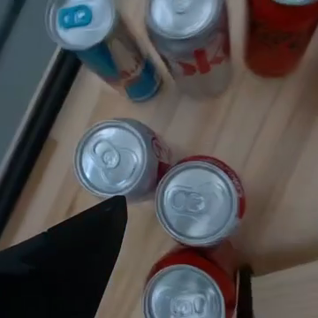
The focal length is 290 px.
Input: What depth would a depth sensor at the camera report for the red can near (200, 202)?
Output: 18.0 cm
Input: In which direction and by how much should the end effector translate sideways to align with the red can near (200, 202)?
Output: left: 1.0 cm
